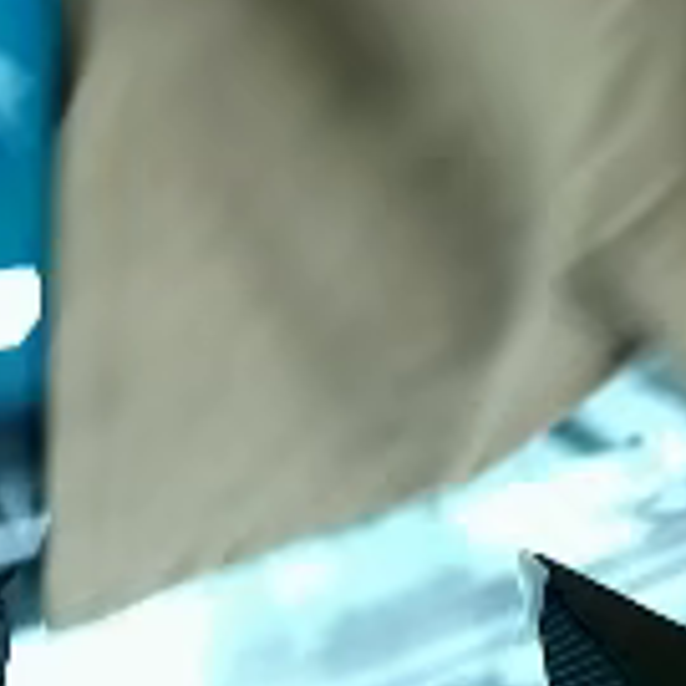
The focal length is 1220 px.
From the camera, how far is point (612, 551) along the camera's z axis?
50.5cm

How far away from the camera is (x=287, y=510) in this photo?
13.72 inches

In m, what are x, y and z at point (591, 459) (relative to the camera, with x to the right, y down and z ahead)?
(0.090, 0.043, 0.449)

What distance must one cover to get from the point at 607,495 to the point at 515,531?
0.163 feet

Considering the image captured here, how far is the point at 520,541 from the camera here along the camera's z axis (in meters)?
0.451

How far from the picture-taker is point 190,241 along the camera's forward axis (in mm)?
266

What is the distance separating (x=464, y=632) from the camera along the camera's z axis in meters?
0.460

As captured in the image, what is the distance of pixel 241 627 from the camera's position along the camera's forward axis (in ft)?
1.214

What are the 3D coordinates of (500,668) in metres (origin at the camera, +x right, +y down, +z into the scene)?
(0.060, 0.124, 0.464)

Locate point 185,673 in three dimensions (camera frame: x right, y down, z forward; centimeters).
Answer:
(-4.8, 10.1, 36.7)

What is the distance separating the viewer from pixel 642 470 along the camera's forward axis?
480 mm

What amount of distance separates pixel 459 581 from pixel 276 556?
104 millimetres

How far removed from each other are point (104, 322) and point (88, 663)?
0.395 ft

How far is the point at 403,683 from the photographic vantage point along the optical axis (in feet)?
1.470

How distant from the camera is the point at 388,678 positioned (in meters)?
0.445
